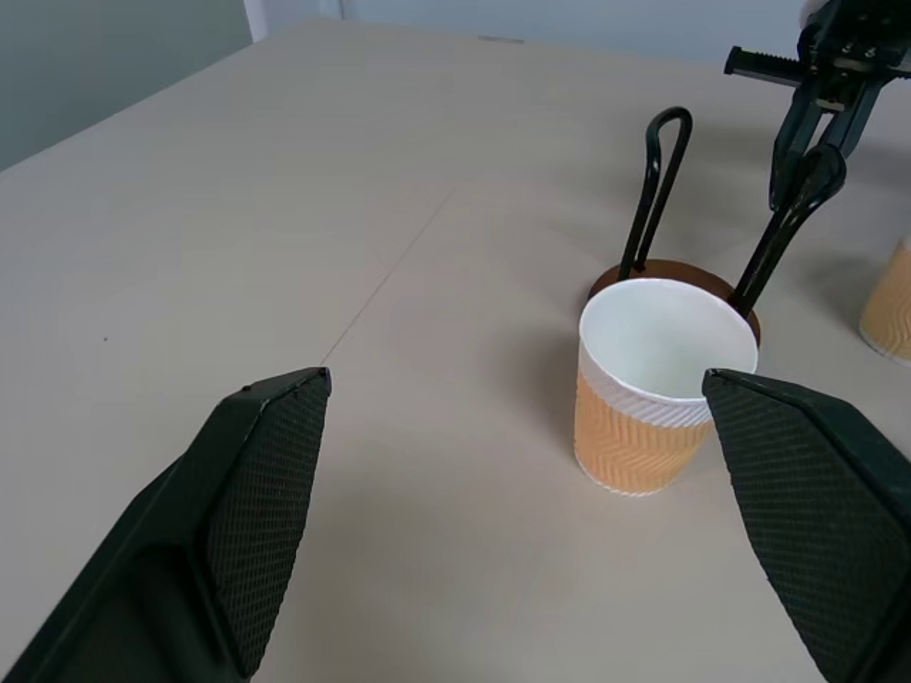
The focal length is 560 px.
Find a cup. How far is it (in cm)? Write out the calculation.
Pixel: (652, 335)
Endpoints: (580, 465), (703, 290)
Size in the image = √((703 - 580)² + (465 - 290)²) = 214 px
Actual size ≈ 10.1 cm
Distance = focal length · actual size / size in the image = 560 · 10.1 / 214 = 26.4 cm
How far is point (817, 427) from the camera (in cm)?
7.2
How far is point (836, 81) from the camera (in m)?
0.283
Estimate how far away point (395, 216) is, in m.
0.449
